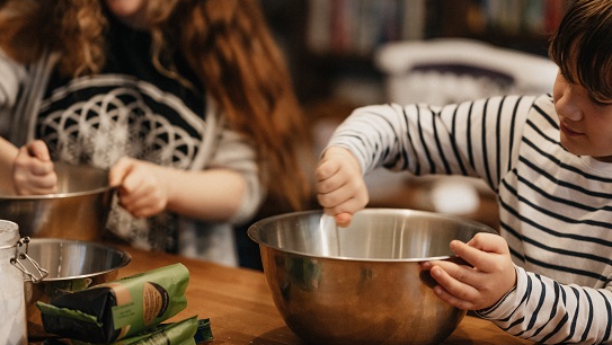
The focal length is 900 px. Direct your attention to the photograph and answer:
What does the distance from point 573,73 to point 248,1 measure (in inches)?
36.3

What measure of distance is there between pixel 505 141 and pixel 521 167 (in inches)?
2.4

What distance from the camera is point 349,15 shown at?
13.0ft

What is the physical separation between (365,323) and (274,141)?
34.2 inches

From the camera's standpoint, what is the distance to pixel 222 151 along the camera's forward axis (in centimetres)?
175

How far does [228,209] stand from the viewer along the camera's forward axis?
171 centimetres

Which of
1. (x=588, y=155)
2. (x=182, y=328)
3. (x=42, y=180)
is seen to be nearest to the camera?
(x=182, y=328)

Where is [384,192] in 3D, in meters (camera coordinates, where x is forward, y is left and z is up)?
(2.87, -0.25, -0.06)

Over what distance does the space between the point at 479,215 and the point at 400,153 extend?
1.19m

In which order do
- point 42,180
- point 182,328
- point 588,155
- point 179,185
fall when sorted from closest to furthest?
point 182,328, point 588,155, point 42,180, point 179,185

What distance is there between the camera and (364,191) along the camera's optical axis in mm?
1187

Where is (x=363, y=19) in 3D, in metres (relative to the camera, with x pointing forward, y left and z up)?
(3.95, -0.25, 0.67)

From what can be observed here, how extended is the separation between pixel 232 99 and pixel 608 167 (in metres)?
0.80

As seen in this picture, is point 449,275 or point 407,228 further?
point 407,228

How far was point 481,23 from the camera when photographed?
11.6 ft

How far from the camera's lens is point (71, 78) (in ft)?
5.63

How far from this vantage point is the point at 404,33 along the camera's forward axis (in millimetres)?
3842

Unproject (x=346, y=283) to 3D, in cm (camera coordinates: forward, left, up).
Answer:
(93, -4, -11)

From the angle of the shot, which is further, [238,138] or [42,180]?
[238,138]

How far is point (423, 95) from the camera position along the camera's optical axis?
9.92 ft

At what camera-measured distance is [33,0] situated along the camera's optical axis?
178 cm

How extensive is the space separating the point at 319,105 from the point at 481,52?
3.83ft

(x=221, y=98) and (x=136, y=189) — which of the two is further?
(x=221, y=98)
